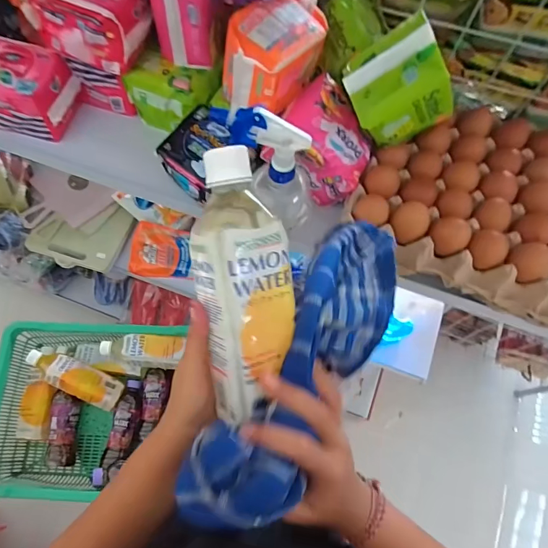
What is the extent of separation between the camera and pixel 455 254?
489 mm

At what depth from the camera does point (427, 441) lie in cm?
132.8

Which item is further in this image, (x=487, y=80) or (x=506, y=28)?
(x=487, y=80)

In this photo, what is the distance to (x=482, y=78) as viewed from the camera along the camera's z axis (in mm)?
600

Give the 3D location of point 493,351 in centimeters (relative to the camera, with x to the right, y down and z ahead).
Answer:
(68.2, 25.3, 127.1)

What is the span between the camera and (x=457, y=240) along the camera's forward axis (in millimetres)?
482

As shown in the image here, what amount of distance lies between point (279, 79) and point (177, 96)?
0.170 meters

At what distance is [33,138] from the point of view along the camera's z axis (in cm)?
59.8

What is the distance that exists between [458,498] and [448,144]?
1.344 meters

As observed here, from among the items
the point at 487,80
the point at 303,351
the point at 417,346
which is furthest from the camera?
the point at 417,346

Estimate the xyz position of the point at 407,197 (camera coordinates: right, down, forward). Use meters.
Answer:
(0.162, -0.090, 0.514)

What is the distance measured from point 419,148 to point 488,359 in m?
0.990

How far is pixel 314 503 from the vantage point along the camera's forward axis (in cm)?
27.3

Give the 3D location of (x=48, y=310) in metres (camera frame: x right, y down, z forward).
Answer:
(-0.897, 0.150, 1.446)

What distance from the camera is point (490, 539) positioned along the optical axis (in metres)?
1.347

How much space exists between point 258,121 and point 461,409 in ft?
4.322

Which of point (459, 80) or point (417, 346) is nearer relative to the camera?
point (459, 80)

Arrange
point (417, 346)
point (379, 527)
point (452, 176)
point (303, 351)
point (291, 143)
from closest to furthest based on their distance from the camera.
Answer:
point (303, 351)
point (379, 527)
point (291, 143)
point (452, 176)
point (417, 346)

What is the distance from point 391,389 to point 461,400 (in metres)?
0.275

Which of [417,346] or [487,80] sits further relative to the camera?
[417,346]

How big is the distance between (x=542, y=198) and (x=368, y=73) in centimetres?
26.9

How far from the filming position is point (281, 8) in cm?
46.4

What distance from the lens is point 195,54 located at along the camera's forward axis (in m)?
0.541
